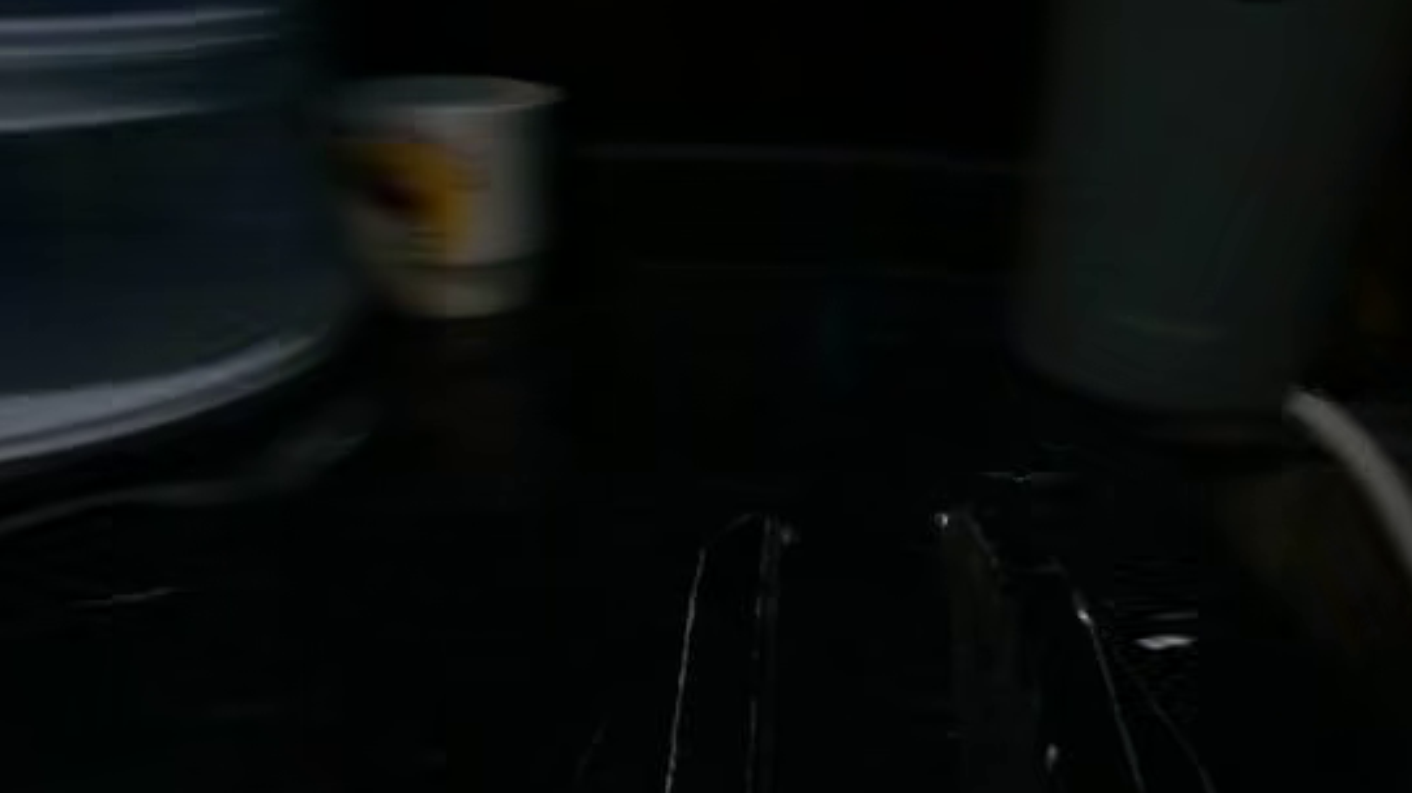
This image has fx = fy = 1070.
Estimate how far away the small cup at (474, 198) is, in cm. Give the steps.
Actual size ≈ 7.3 cm
Endpoints: (343, 198), (546, 198)
Size in the image = 546 - 343 = 203 px
Depth = focal length · actual size / size in the image = 1070 · 7.3 / 203 = 38.5 cm
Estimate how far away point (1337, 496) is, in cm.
40.0
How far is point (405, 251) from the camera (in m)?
0.39
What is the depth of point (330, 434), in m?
0.32
